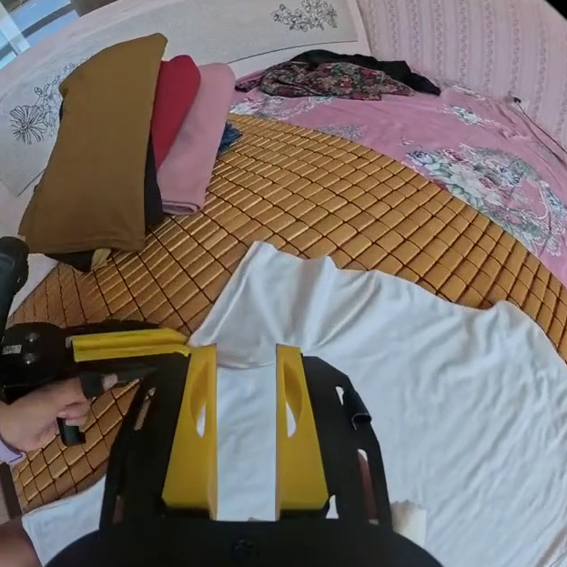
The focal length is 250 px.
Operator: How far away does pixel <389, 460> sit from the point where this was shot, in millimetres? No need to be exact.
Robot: The depth is 185 mm.
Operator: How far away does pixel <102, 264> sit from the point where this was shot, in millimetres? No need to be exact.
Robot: The depth is 378 mm.
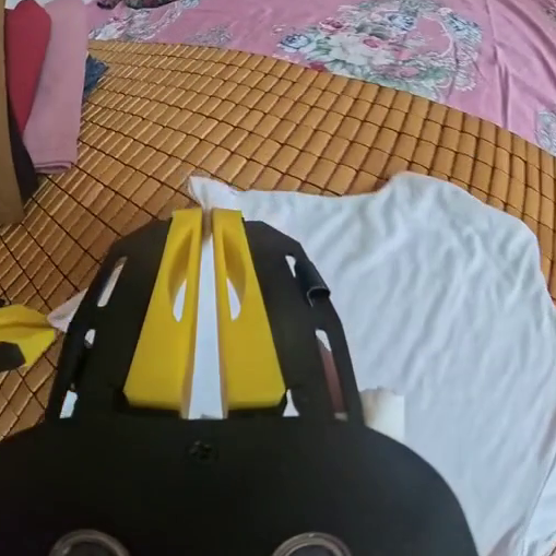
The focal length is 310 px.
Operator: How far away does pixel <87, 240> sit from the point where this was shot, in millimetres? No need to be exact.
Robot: The depth is 324 mm.
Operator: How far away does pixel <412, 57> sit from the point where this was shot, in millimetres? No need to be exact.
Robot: The depth is 403 mm.
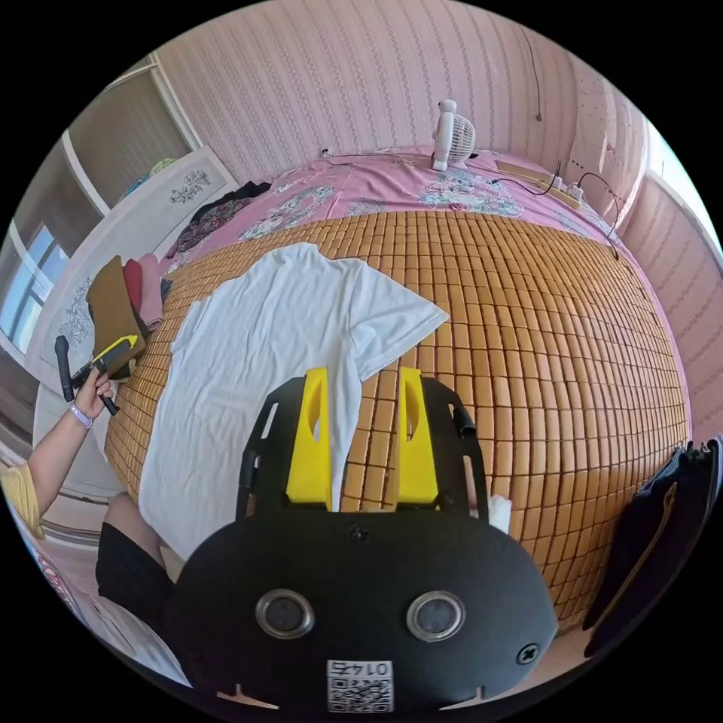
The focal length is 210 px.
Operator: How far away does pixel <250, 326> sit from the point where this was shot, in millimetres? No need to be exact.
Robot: The depth is 392 mm.
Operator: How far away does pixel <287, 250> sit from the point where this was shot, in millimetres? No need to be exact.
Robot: The depth is 445 mm.
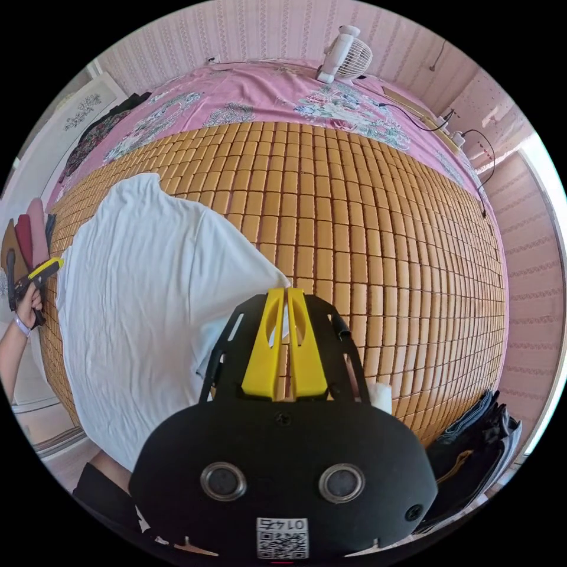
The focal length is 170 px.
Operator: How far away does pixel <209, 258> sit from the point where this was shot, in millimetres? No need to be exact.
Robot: The depth is 201 mm.
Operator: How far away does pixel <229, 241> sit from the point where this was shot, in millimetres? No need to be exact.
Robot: The depth is 205 mm.
